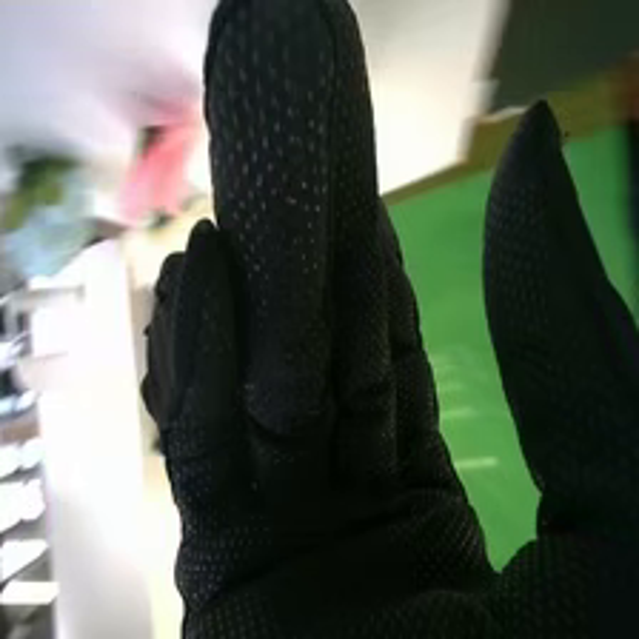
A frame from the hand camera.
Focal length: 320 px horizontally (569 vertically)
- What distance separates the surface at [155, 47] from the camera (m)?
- 0.143 m
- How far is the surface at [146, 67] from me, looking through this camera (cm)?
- 15.0 cm
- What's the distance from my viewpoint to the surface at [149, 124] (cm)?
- 18.0 cm
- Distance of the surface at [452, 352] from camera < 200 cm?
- Yes
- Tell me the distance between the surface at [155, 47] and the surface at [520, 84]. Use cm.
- 23.5 cm
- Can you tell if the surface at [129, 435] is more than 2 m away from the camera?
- Yes
